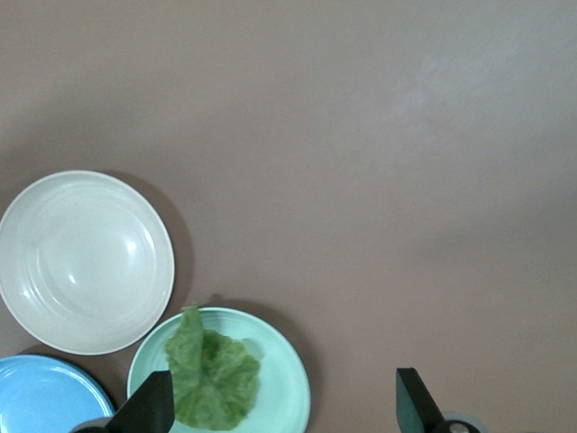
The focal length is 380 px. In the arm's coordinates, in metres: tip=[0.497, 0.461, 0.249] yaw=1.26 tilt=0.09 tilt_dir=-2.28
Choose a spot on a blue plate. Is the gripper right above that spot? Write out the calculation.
Blue plate: at (34, 404)
Spot straight below the gripper: (317, 272)
Gap right in the picture ≈ -0.333 m
Gap up in the picture ≈ -0.155 m
Picture right, in the arm's axes = (cos(yaw), sin(yaw)) = (cos(1.26), sin(1.26)) = (0.306, 0.952)
Picture up, in the arm's axes = (-sin(yaw), cos(yaw)) = (-0.952, 0.306)
Move = gap right × picture right + gap up × picture up = -0.333 × (0.306, 0.952) + (-0.155) × (-0.952, 0.306) = (0.046, -0.364) m
Target = tip + move = (0.497, 0.461) + (0.046, -0.364) = (0.543, 0.097) m
Distance to move = √(0.046² + (-0.364)²) = 0.367 m
Lined up (within 0.02 m)? 0.367 ≥ 0.02, so no
